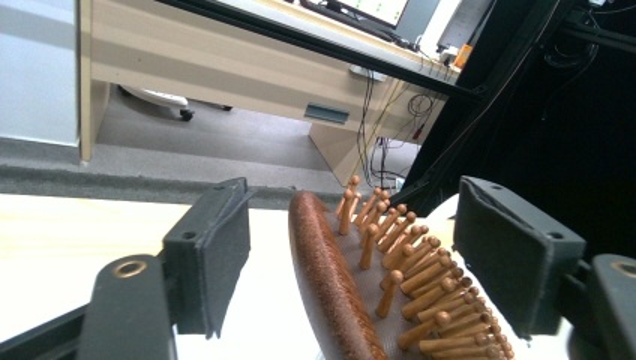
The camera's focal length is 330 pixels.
**Question:** How far does the point at 510,174 lie from the point of view of this shot? Answer in a sentence.
**Answer:** It's about 136 cm away.

**Question:** which is nearer, the point at 228,102 or the point at 83,87
Answer in a sentence.
**Answer:** The nearer one is the point at 83,87.

**Question:** Need depth of the point at 446,161 from the camera. Tell me briefly.
**Answer:** About 135 cm from the camera.

**Question:** If you stretched a string from the point at 83,87 straight to the point at 510,174, how long would it be? Answer in a sentence.
**Answer:** The distance is about 162 cm.

**Question:** Can you tell how far the point at 605,174 is from the camera? Tell me briefly.
**Answer:** 108 cm, roughly.

